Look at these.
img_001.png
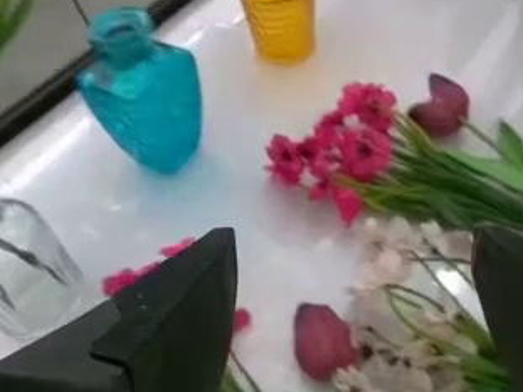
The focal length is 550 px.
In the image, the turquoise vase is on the left.
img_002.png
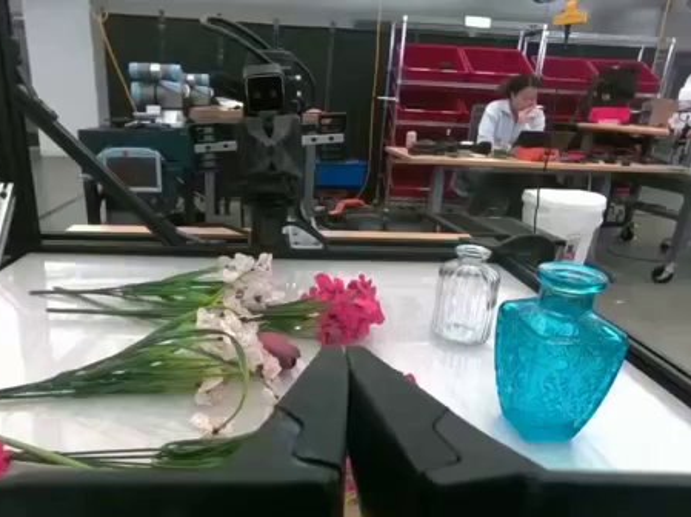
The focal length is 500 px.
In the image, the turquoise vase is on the right.
